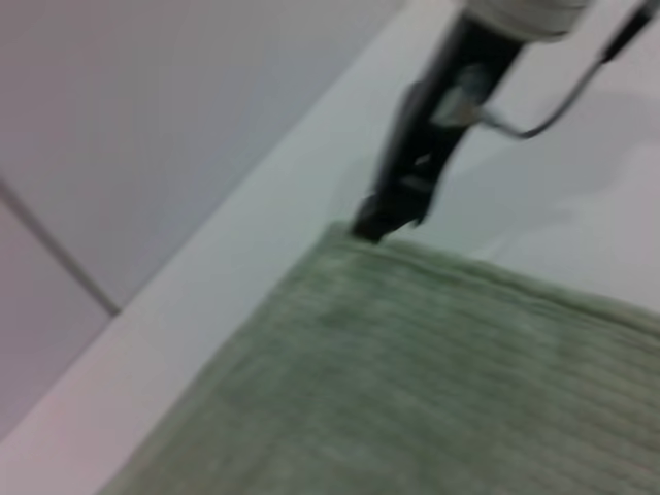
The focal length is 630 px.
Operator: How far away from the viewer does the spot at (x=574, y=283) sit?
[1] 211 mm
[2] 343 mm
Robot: [2] 343 mm
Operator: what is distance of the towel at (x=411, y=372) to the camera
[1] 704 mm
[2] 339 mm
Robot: [2] 339 mm
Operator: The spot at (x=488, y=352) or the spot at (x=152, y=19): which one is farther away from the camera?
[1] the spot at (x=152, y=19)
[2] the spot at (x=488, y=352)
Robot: [1] the spot at (x=152, y=19)
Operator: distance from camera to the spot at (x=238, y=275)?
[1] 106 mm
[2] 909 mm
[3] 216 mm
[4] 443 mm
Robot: [4] 443 mm
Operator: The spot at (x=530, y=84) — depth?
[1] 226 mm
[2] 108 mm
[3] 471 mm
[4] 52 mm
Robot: [3] 471 mm
